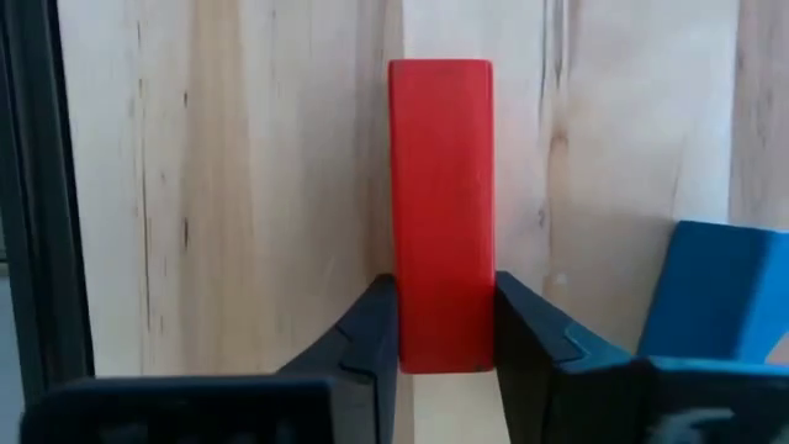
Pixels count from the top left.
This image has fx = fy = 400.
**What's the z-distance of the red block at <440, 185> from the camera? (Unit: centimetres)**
About 9.0 cm.

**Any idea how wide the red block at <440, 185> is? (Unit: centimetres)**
About 2.3 cm.

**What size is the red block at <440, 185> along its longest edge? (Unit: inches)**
About 2.8 in.

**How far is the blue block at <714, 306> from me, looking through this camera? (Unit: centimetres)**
About 9.2 cm.

